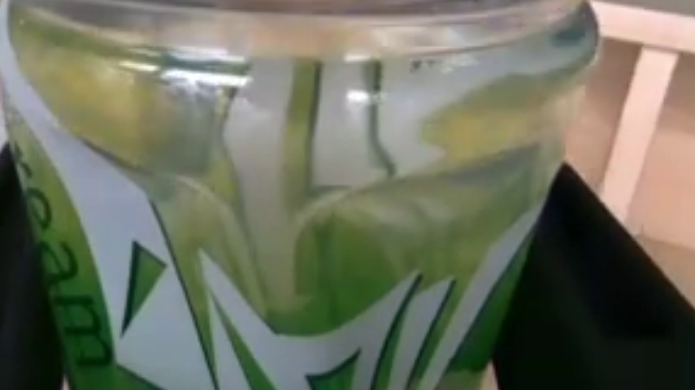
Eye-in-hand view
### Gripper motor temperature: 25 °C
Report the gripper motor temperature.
25 °C

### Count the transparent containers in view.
There is one transparent container.

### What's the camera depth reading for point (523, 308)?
101 mm

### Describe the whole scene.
A clear, shiny container with green and white graphics fills most of the view, seen very close up and slightly blurry. Dark black shapes flank it on the lower left and right. Behind it on the right is a pale, railing-like structure against a beige-brown background.

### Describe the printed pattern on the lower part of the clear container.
Jagged white and green shapes

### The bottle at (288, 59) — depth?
69 mm

